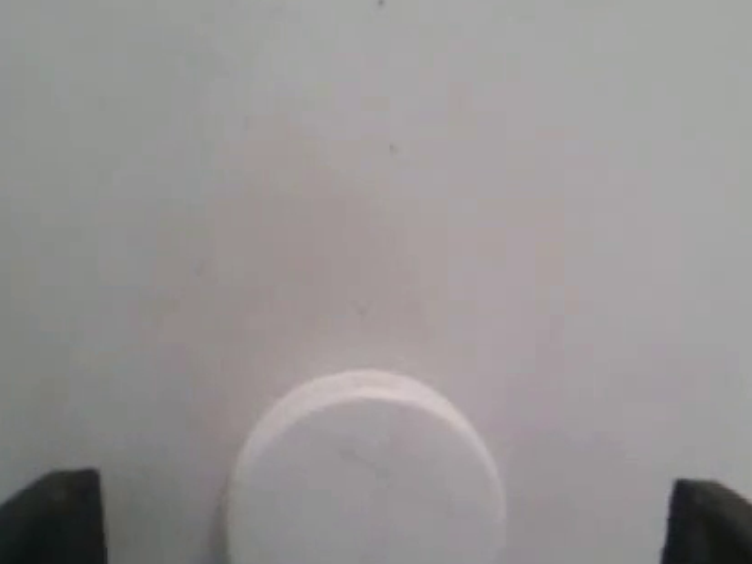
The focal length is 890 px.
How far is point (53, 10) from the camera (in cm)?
12.3
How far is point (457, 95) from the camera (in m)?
0.129
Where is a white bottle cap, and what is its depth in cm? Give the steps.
Position in the image: (366, 524)
Edge pixels: (224, 520), (507, 520)
Span in the image = 507 - 224 = 283 px
Physical span ~ 3.9 cm
Depth = focal length * physical span / span in the image = 890 * 3.9 / 283 = 12.3 cm
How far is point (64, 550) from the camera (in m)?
0.104
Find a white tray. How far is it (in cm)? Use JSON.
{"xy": [355, 126], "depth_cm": 12.8}
